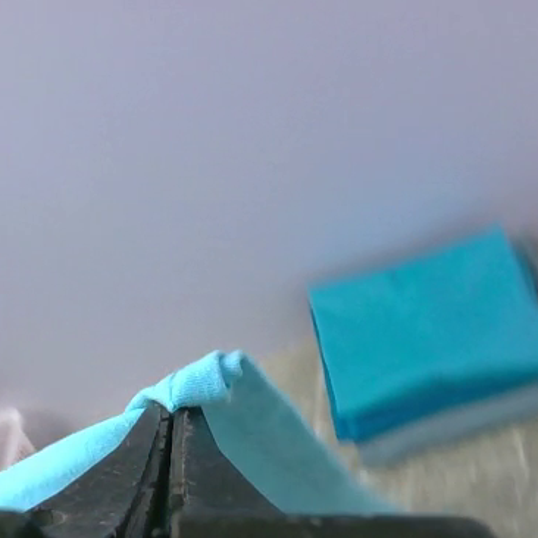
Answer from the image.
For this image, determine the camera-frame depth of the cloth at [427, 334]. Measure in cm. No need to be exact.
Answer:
61cm or so.
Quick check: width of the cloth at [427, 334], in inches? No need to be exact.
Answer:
About 9in across.
